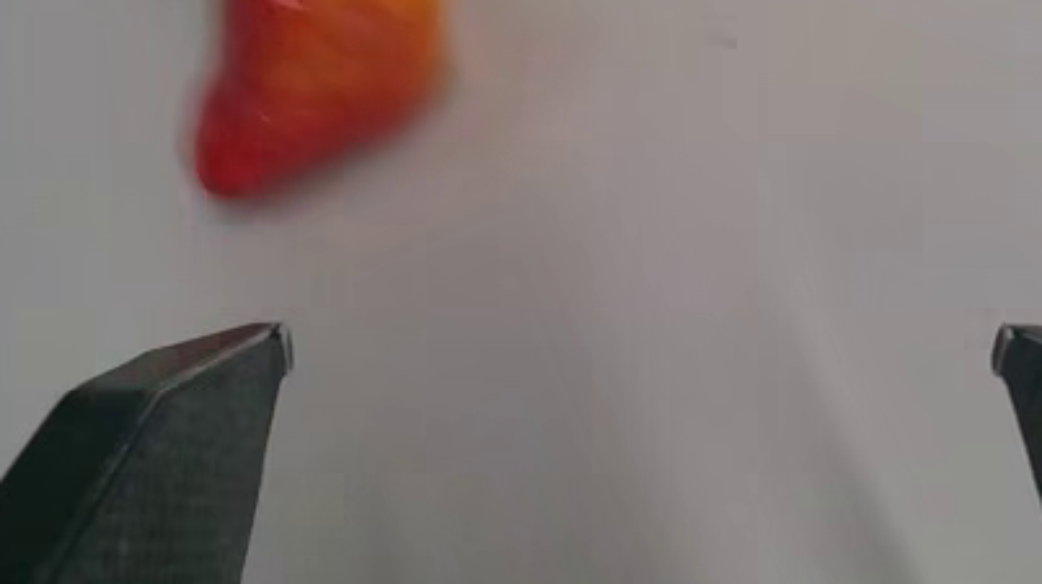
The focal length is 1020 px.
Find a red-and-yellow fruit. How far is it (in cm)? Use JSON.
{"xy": [316, 34], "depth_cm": 19.6}
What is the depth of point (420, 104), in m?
0.22
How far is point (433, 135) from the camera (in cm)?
22.2
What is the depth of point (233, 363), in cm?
9.1
